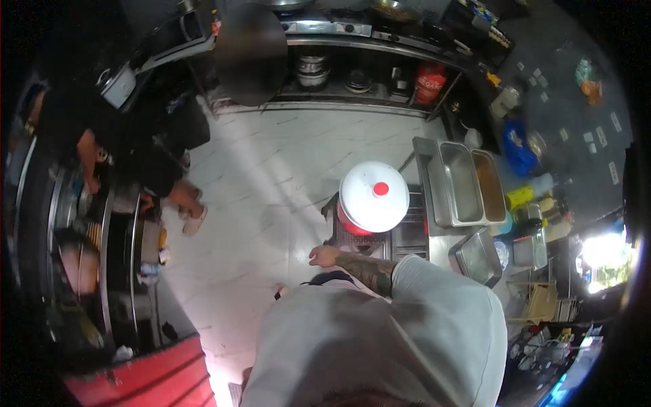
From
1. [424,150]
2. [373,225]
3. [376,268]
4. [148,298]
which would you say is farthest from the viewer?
[148,298]

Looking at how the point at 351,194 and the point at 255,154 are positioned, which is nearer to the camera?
the point at 351,194

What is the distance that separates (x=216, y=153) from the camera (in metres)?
1.59

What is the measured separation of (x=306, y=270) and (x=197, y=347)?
44.69 inches

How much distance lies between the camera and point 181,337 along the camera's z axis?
1082 millimetres

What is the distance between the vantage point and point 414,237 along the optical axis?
1485mm

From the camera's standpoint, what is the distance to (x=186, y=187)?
145.3 centimetres

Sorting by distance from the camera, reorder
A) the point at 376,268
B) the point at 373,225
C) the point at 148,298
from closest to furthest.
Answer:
the point at 376,268
the point at 373,225
the point at 148,298

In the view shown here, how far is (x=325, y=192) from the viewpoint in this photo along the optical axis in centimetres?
156.9

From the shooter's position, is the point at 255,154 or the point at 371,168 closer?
the point at 371,168

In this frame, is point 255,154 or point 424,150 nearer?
point 424,150

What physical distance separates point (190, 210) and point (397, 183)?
1479mm

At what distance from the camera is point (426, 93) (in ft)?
5.13

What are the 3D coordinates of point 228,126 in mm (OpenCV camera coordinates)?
(-851, -606, 1640)

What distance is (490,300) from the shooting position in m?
0.15

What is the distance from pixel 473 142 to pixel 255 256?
6.386 ft

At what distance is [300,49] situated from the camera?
4.628 ft

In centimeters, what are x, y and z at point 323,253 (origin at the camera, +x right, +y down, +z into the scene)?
(-0.2, 18.2, 63.5)

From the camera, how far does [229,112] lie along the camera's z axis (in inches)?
64.07

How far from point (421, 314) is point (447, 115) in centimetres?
201.0

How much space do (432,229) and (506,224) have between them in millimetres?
369

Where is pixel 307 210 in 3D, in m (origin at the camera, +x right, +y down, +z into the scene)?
(-0.120, 0.109, 1.516)

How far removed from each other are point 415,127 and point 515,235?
4.906 feet
